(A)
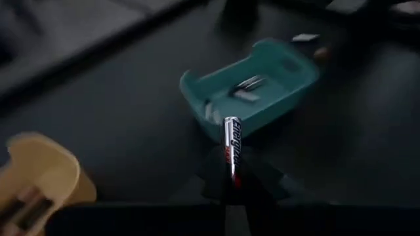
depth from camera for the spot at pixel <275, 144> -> Around 26.5 centimetres.
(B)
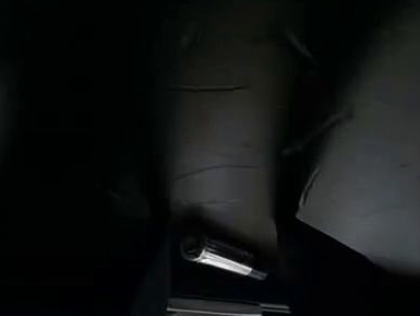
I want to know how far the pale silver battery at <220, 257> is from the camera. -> About 10.9 centimetres from the camera.
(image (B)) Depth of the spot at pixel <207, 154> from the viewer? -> Maybe 8.0 centimetres.
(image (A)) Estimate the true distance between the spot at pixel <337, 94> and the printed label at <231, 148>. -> Approximately 28.1 centimetres.
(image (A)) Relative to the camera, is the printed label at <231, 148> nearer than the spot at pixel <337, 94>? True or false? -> True
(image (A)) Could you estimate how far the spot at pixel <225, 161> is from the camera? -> Approximately 9.1 centimetres.
